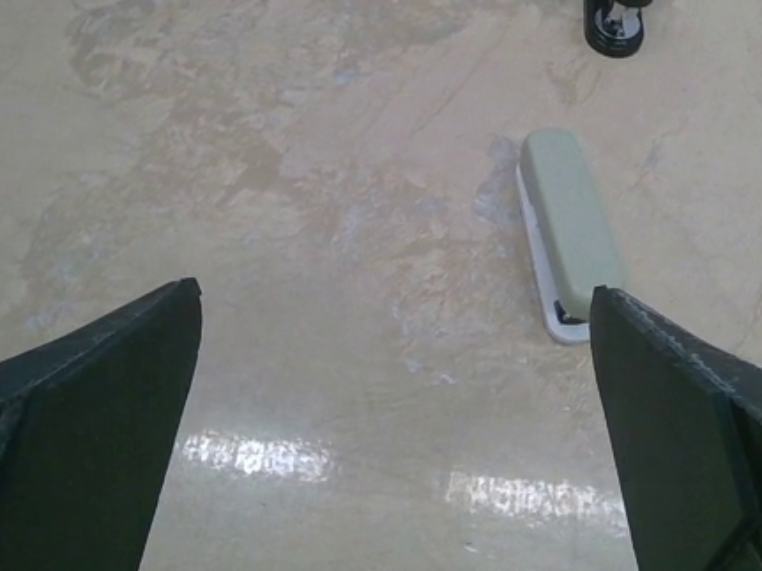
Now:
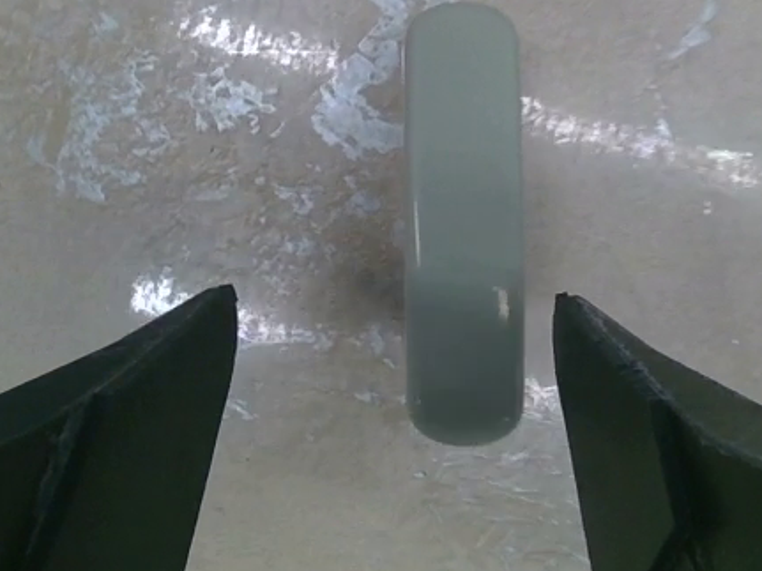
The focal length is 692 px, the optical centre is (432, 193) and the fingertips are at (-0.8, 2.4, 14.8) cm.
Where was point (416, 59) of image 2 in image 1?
[534, 147]
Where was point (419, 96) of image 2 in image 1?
[540, 159]
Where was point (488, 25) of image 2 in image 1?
[562, 135]
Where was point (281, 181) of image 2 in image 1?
[457, 242]
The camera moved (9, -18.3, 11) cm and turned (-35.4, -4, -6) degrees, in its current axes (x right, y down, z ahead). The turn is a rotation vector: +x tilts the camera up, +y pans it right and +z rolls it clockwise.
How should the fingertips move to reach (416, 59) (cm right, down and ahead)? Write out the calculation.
Same point in image 1: (534, 147)
Lens distortion: small
With the camera's turn undone = (534, 147) rotated by (35.4, 4, 6) degrees = (655, -356)
Disparity in y = -356 - 59 = -415 px
Pixels from centre = -356 - 193 = -549 px
Depth = (focal length * move down - pixels from centre * move ahead) / disparity = (692 * (-18.3) - (-549) * 11) / (-415) = (-12663.6 - (-6039)) / (-415) = -6624.6 / (-415) = 16.0 cm
Right of the camera = (x - centre x) * depth / focal length = (416 - 432) * 16.0 / 692 = -0.4 cm
Down from the camera = (y - centre y) * depth / focal length = (59 - 193) * 16.0 / 692 = -3.1 cm
Offset = (right, down, depth) - fingertips = (-0.4, -3.1, 16.0) - (-0.8, 2.4, 14.8) = (0.4, -5.5, 1.2) cm
Between the fingers? no
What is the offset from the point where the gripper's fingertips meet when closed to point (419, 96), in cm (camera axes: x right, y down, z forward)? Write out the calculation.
Same point in image 1: (540, 159)
Lens distortion: small
With the camera's turn undone = (540, 159) rotated by (35.4, 4, 6) degrees = (659, -336)
Disparity in y = -336 - 96 = -432 px
Pixels from centre = -336 - 193 = -529 px
Depth = (focal length * move down - pixels from centre * move ahead) / disparity = (692 * (-18.3) - (-529) * 11) / (-432) = (-12663.6 - (-5819)) / (-432) = -6844.6 / (-432) = 15.8 cm
Right of the camera = (x - centre x) * depth / focal length = (419 - 432) * 15.8 / 692 = -0.3 cm
Down from the camera = (y - centre y) * depth / focal length = (96 - 193) * 15.8 / 692 = -2.2 cm
Offset = (right, down, depth) - fingertips = (-0.3, -2.2, 15.8) - (-0.8, 2.4, 14.8) = (0.5, -4.6, 1.0) cm
Between the fingers? no
